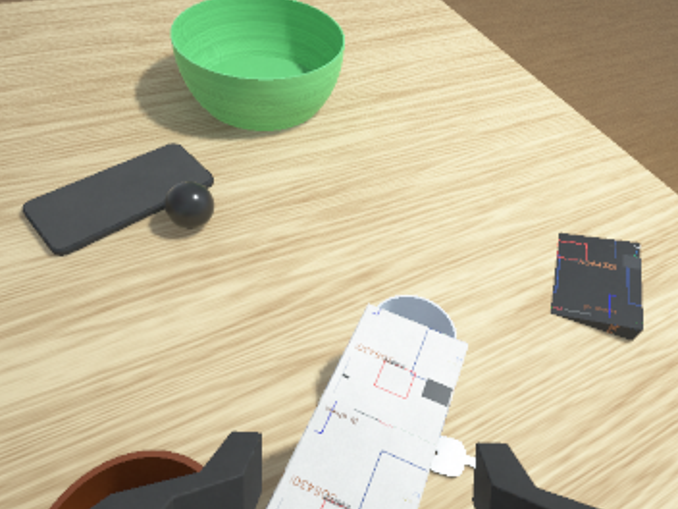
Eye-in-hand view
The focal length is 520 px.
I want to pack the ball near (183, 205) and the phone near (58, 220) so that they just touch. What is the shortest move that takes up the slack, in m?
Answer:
~0.010 m.
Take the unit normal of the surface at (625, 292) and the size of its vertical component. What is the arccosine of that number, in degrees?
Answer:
~14°.
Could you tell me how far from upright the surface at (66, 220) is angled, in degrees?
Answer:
~90°.
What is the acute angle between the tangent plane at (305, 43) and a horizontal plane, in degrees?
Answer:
~73°.
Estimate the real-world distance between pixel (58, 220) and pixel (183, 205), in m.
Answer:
~0.106 m.
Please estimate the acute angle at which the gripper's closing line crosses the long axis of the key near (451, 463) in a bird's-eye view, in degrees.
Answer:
~12°.
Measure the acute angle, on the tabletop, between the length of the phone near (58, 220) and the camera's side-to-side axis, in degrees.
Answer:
~42°.
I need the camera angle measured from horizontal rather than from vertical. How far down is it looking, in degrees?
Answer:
~50°.
